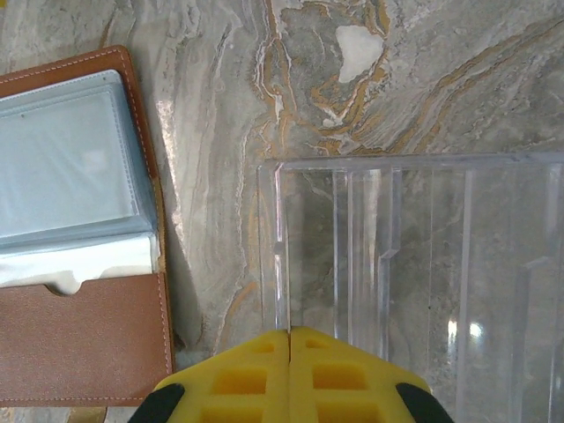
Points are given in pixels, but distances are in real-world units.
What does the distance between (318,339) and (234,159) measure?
0.299ft

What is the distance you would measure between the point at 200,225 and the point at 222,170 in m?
0.027

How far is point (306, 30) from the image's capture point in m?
0.136

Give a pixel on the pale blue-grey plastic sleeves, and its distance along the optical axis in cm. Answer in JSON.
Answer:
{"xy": [71, 159], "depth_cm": 14.7}

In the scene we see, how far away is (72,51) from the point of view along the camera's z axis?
0.521ft

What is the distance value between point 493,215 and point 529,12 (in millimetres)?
72

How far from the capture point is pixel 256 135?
146 millimetres

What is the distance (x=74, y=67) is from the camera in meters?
0.150

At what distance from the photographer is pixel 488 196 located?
129 millimetres

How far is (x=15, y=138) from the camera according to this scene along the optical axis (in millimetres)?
152

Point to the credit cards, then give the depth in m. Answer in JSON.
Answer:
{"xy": [92, 263], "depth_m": 0.161}

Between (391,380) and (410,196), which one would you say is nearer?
(391,380)

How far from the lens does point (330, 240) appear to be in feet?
0.469

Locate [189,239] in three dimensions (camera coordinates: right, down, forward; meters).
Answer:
(-0.043, 0.013, 0.158)

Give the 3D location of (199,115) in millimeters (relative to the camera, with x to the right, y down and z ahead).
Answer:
(-36, -42, 150)

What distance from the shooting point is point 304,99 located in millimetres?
140

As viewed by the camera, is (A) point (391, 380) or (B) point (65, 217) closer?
(A) point (391, 380)

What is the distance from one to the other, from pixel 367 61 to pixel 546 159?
0.075 meters

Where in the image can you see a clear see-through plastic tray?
(414, 247)

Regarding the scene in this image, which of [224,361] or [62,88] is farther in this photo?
[62,88]
